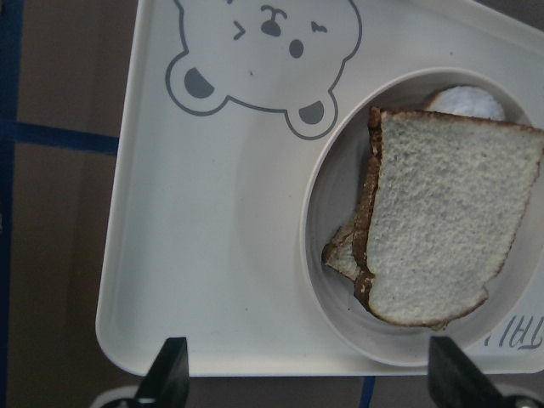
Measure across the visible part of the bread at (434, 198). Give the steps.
Real span ~ 13.0 cm
Opposite edges: (393, 323), (462, 117)
Span in pixels = sqrt((462 - 393)**2 + (323 - 117)**2) = 217 px
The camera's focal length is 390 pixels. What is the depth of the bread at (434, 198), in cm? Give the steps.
Distance = focal length * real span / span in pixels = 390 * 13.0 / 217 = 23.4 cm
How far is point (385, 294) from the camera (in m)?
0.239
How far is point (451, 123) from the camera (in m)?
0.225
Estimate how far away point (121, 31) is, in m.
0.201
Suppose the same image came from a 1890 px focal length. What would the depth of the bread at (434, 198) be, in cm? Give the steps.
Distance = focal length * real span / span in pixels = 1890 * 13.0 / 217 = 113.2 cm
